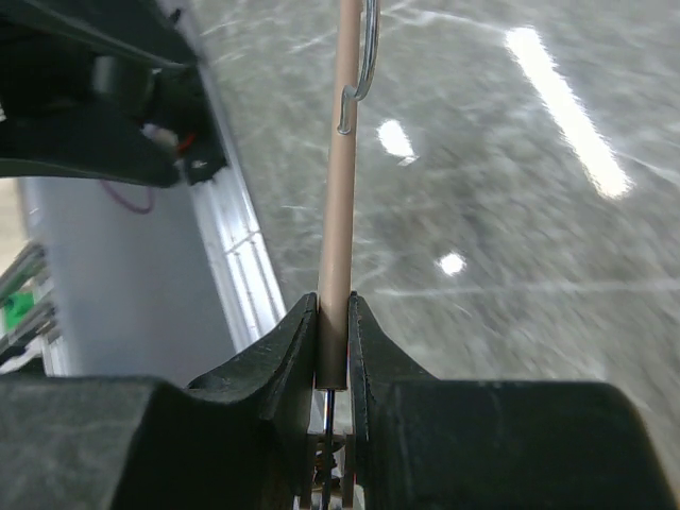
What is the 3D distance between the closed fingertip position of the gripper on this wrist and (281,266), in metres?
0.329

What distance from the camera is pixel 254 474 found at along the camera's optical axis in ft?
0.203

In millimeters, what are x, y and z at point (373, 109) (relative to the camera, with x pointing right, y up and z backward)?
(25, 142, -415)

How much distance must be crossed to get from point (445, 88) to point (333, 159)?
26.8 cm

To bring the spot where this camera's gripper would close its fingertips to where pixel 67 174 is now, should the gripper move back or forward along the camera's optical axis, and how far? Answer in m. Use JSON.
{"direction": "forward", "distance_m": 0.069}

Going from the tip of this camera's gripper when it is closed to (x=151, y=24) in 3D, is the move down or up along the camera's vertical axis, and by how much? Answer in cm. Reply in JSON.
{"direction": "up", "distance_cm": 10.8}

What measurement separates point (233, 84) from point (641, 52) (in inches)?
16.99

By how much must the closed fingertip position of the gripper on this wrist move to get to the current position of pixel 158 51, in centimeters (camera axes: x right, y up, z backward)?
(-6.7, 9.5, -0.8)

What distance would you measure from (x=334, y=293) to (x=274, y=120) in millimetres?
399

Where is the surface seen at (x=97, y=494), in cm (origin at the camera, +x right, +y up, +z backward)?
(-1.7, -1.7, -2.9)

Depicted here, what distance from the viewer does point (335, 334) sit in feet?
0.423

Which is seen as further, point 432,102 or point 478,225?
point 432,102

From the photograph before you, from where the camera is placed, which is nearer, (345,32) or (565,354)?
(345,32)

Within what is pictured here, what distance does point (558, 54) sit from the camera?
1.073 feet

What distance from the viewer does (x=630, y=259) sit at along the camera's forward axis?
0.968ft

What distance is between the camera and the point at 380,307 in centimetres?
40.0

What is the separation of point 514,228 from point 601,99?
11.4cm

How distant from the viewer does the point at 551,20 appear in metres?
0.331

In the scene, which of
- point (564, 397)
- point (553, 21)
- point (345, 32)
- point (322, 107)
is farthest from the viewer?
point (322, 107)

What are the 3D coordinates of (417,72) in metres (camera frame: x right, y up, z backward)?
(0.065, 0.169, -0.392)

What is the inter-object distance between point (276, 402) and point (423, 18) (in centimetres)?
41.4

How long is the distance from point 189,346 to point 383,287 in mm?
295

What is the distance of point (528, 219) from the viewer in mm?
333

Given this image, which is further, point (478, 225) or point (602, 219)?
point (478, 225)

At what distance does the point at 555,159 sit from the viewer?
32.5 cm

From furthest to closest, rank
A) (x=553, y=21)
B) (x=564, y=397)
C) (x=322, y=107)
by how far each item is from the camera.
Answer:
(x=322, y=107) > (x=553, y=21) > (x=564, y=397)

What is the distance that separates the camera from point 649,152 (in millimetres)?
292
